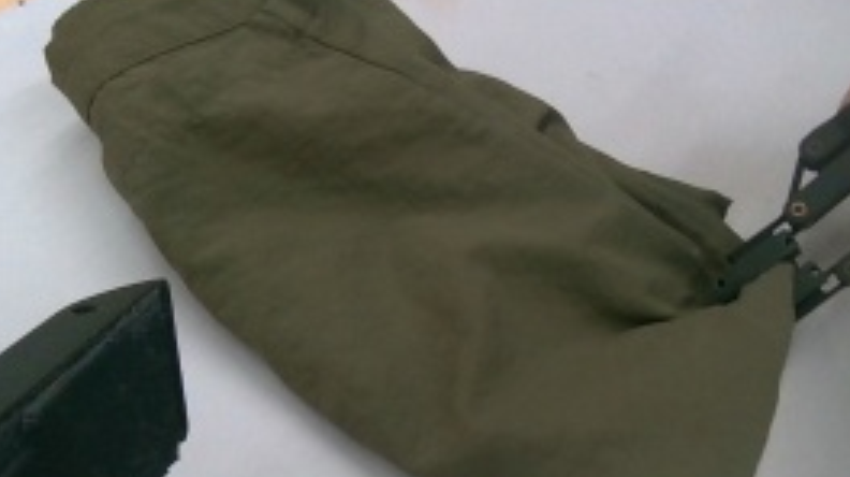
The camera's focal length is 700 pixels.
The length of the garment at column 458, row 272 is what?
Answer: 280 mm
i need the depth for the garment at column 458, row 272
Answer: 233 mm
